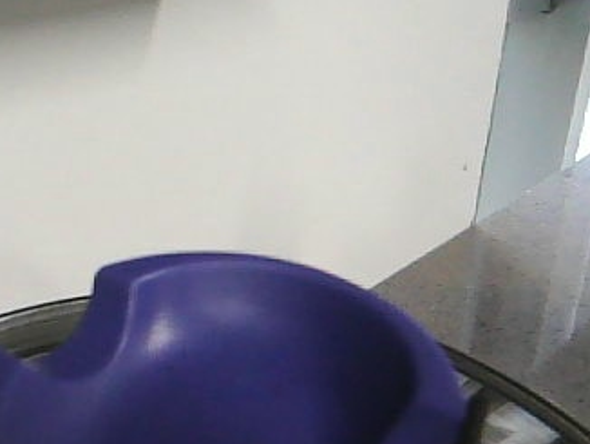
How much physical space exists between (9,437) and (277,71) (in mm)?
445

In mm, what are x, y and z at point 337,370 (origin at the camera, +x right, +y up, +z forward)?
(6, -21, 129)

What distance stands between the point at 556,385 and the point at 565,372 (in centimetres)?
1.8

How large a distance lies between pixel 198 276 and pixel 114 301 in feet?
0.045

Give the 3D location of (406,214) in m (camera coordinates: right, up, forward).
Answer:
(0.089, 0.006, 0.728)

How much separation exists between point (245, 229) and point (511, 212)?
0.378m

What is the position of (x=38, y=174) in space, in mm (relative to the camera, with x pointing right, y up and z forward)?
(-121, 22, 413)

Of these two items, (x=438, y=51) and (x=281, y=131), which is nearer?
(x=281, y=131)

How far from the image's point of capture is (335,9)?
55.8 cm

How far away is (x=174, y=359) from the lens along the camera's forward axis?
0.128 m

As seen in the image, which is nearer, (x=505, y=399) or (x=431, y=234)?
(x=505, y=399)

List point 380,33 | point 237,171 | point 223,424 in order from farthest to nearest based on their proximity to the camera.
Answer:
point 380,33 > point 237,171 > point 223,424

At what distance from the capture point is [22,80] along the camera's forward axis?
0.389m

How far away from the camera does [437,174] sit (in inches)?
29.44

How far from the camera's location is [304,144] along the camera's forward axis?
1.907ft

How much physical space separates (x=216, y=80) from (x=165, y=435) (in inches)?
15.32

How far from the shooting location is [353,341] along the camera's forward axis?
13.1 centimetres

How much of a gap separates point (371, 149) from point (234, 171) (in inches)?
5.99

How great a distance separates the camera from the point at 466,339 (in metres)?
0.654

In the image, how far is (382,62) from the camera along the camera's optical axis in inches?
24.46

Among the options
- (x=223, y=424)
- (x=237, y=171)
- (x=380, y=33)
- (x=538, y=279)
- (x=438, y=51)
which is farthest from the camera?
(x=538, y=279)

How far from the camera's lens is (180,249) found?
51.6cm
